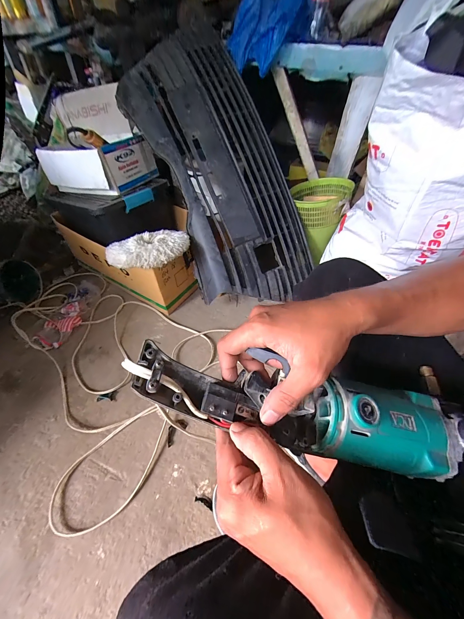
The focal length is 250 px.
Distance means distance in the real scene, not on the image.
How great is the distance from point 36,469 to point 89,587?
27.4 cm

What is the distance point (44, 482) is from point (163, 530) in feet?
0.992

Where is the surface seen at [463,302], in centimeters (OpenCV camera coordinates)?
(25.9, -0.8, 27.5)

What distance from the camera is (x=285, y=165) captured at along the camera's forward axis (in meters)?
1.215

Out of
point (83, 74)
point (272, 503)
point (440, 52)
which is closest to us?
point (272, 503)

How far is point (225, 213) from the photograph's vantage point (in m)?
0.766

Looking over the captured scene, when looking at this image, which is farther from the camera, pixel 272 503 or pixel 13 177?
pixel 13 177

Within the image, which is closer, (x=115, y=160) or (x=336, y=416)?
(x=336, y=416)

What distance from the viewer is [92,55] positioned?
97.2cm

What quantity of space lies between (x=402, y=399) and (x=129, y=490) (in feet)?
1.999

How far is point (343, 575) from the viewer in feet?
0.506

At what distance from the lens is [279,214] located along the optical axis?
813 mm

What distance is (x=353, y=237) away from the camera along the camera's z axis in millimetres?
712

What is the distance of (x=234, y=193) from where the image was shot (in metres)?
0.757

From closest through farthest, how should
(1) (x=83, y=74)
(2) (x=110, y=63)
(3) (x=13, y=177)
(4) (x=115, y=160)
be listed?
(4) (x=115, y=160) < (2) (x=110, y=63) < (1) (x=83, y=74) < (3) (x=13, y=177)

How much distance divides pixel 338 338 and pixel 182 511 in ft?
1.878

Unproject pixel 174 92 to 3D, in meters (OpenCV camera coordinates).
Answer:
(-0.166, -0.620, 0.706)

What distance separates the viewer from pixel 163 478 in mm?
583

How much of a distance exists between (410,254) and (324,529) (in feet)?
1.990

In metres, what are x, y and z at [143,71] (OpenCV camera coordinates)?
(-0.250, -0.670, 0.695)

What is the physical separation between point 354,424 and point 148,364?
0.201 m

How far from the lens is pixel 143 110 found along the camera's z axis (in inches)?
27.91

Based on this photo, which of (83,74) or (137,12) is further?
(83,74)
